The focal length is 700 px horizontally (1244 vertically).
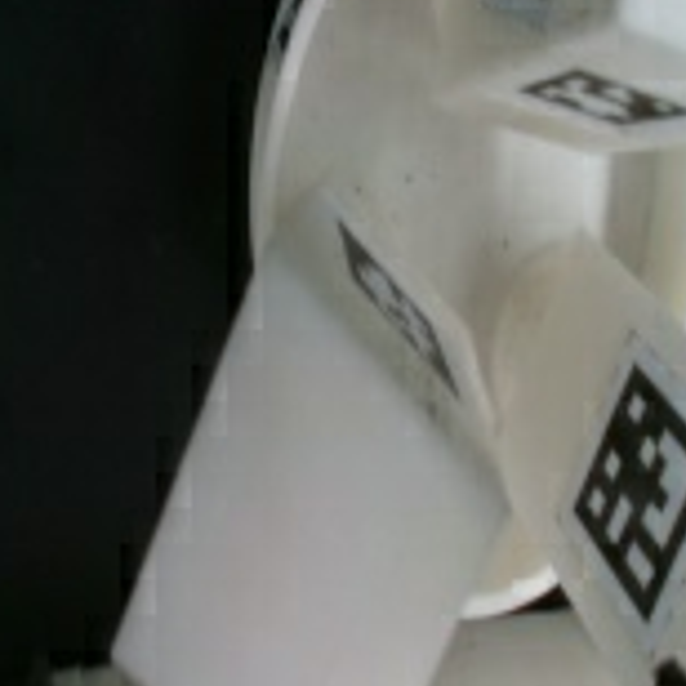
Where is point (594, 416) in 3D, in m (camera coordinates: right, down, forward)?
(0.050, 0.008, 0.142)

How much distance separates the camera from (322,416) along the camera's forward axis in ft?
0.265

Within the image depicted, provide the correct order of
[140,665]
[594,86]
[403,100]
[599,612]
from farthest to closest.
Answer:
1. [403,100]
2. [599,612]
3. [594,86]
4. [140,665]

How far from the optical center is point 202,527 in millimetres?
81

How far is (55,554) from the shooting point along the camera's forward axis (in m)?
0.182

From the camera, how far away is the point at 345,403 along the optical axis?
0.266 feet

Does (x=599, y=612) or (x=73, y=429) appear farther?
(x=73, y=429)

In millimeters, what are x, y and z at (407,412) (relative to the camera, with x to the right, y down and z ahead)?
(8, 5, 83)

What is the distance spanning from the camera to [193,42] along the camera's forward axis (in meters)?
0.161

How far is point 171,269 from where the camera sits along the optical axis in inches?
6.75

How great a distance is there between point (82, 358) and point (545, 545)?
0.111 m

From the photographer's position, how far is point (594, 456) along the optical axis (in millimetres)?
141

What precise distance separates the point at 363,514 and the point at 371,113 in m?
0.089

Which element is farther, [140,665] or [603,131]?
[603,131]

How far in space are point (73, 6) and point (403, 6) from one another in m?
0.074

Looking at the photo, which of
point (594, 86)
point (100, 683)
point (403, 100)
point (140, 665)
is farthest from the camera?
point (100, 683)

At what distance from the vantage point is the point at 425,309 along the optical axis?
0.415 ft

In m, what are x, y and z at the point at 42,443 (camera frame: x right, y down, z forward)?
(-0.076, 0.014, 0.175)

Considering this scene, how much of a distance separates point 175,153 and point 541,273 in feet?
0.292

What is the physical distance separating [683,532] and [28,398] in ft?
0.476

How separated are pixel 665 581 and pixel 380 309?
0.062 m

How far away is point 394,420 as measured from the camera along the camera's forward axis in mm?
82

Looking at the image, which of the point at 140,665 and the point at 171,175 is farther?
the point at 171,175
